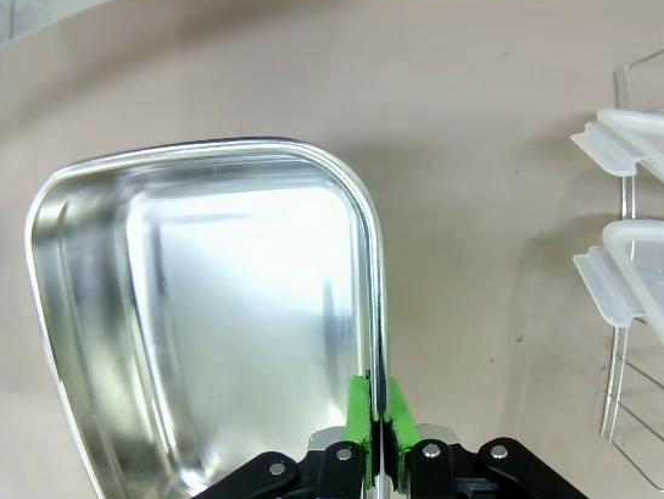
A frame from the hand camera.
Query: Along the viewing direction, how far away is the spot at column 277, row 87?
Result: 30.7 cm
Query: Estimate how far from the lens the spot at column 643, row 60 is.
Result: 23.8 cm
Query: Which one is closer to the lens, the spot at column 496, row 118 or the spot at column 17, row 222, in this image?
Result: the spot at column 496, row 118
